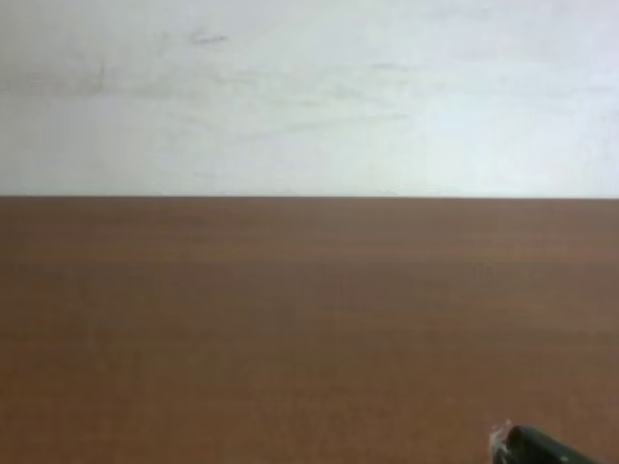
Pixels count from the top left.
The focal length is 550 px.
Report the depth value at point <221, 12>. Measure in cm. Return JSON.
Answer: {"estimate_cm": 54.0}
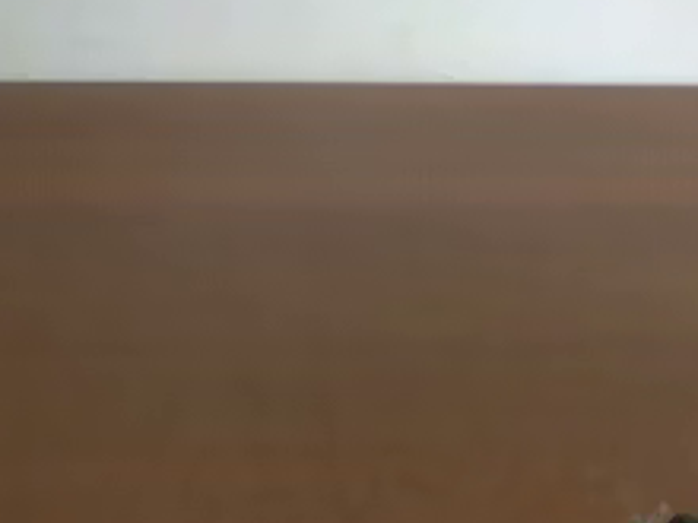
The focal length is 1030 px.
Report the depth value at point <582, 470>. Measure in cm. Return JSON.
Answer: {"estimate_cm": 36.8}
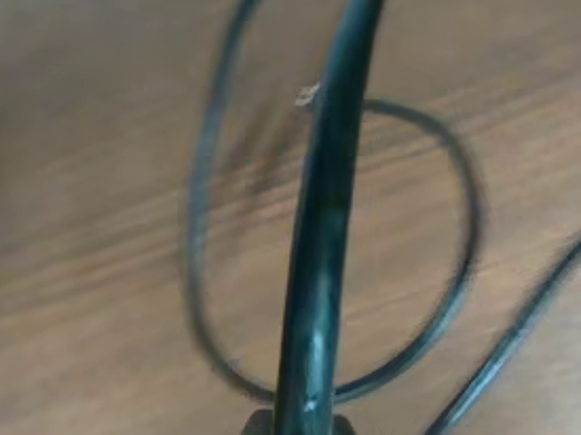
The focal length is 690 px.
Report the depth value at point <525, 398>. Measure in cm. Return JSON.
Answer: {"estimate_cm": 35.3}
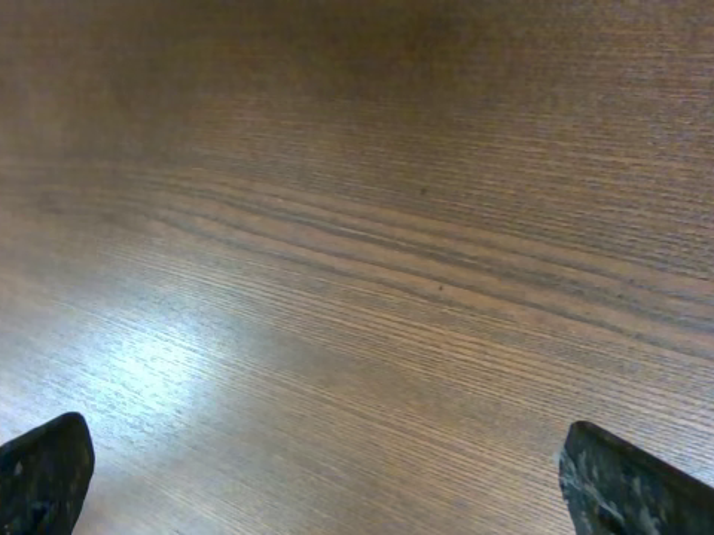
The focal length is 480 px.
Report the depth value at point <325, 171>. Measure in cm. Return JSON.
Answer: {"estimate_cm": 24.4}
